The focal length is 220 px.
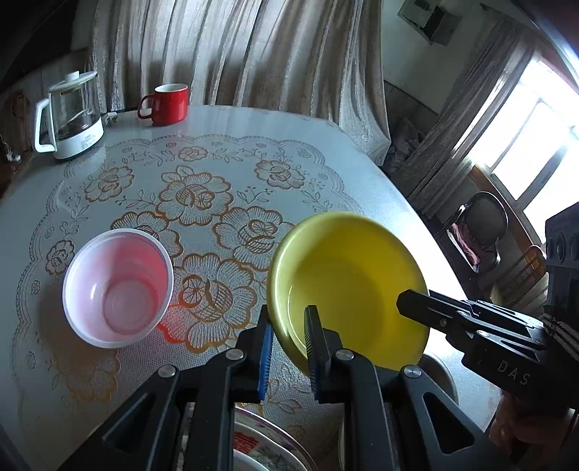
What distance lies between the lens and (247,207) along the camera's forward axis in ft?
1.029

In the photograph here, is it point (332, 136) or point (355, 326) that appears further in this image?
point (332, 136)

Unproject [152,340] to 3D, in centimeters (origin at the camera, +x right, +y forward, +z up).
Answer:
(-13.3, 17.6, -8.6)

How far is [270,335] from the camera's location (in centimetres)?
9.4

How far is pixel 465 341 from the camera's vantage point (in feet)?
0.254

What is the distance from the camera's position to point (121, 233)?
0.173 metres

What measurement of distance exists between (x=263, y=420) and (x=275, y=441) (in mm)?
29

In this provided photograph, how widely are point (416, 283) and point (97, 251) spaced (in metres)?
0.286

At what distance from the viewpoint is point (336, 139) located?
57.8cm

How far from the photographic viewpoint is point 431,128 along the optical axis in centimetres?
178.4

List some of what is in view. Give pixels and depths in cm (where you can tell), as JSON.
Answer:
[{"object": "patterned plate", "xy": [264, 446]}, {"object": "chair", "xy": [485, 221]}, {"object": "glass kettle", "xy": [69, 116]}, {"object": "yellow bowl", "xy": [347, 283], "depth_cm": 16.2}, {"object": "red mug", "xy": [168, 103], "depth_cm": 34.9}]

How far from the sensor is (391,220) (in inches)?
16.26

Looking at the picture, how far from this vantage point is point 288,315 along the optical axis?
0.134 m

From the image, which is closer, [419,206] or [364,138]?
[364,138]

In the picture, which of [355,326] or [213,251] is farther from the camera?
[213,251]

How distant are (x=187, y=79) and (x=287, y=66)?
685 millimetres

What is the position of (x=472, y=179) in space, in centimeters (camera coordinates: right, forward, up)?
(179.1, 151.2, 71.6)

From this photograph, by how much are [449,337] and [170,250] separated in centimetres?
27.5
